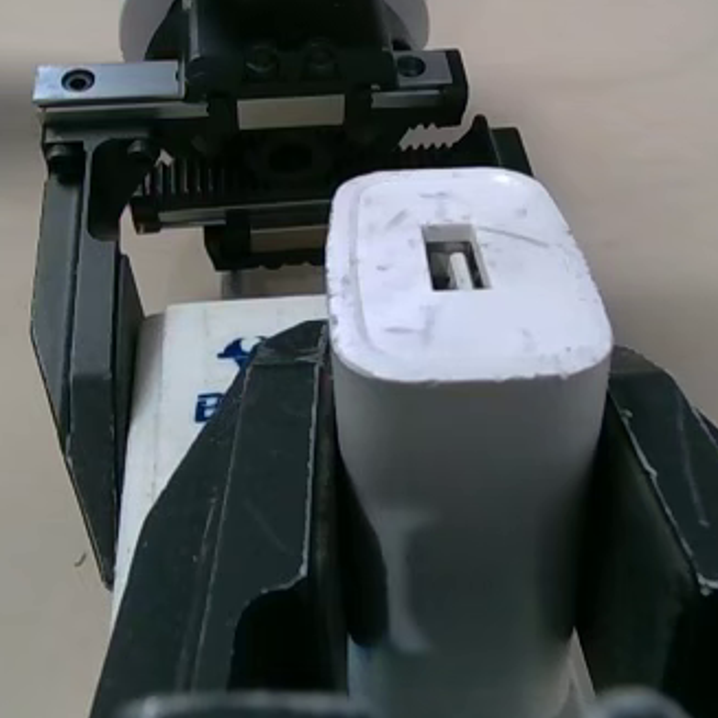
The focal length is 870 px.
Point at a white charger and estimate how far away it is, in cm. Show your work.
Position in the image: (466, 317)
Endpoints: (344, 460), (594, 448)
Apparent span = sqrt((594 - 344)^2 + (460 - 448)^2) = 250 px
Real span: about 2.0 cm
Depth = focal length * real span / apparent span = 870 * 2.0 / 250 = 7.0 cm
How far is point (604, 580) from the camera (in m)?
0.073
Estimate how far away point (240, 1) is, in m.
0.150
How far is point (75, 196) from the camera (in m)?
0.139
